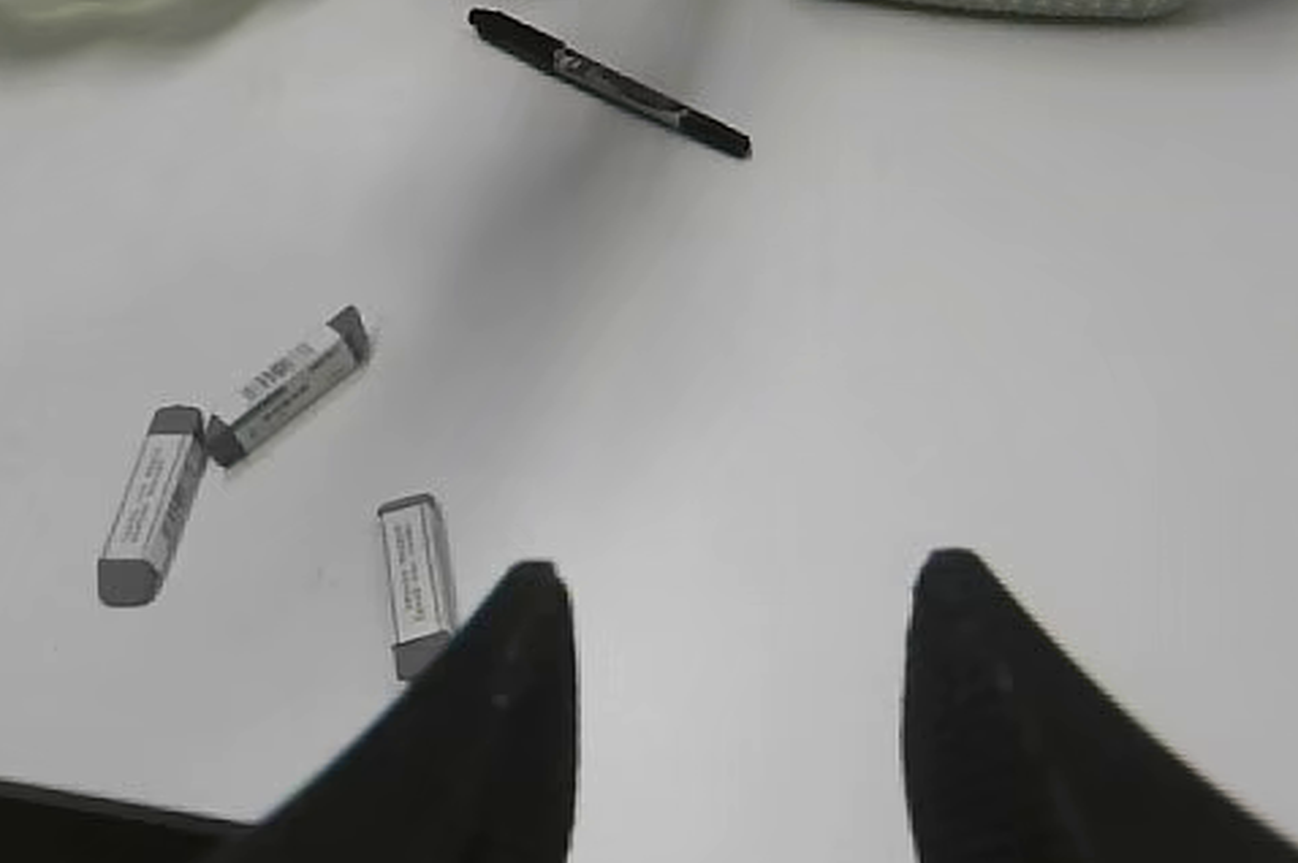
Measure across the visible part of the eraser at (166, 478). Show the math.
Physical span: about 6.4 cm
Edges: (118, 606), (193, 408)
Span in pixels = sqrt((193 - 118)^2 + (606 - 408)^2) = 212 px
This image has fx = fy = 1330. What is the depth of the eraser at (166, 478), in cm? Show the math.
Distance from the camera = focal length * physical span / span in pixels = 1330 * 6.4 / 212 = 40.2 cm
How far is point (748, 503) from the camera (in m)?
0.392
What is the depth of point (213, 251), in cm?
47.0
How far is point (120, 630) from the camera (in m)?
0.382
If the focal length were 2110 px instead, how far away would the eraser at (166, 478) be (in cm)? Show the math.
Distance from the camera = focal length * physical span / span in pixels = 2110 * 6.4 / 212 = 63.7 cm
